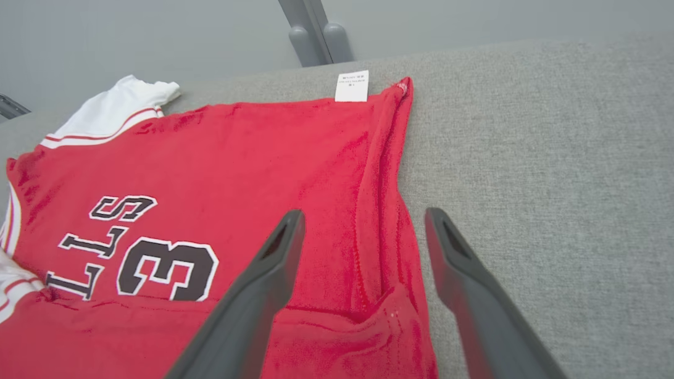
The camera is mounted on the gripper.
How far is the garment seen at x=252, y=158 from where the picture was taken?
Approximately 24.9 cm
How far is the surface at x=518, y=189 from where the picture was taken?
Approximately 18.0 cm
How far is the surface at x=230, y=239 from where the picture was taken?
Approximately 21.4 cm
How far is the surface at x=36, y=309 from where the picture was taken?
Approximately 22.3 cm
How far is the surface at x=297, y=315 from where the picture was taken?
Approximately 17.0 cm
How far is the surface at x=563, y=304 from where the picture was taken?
Approximately 14.5 cm
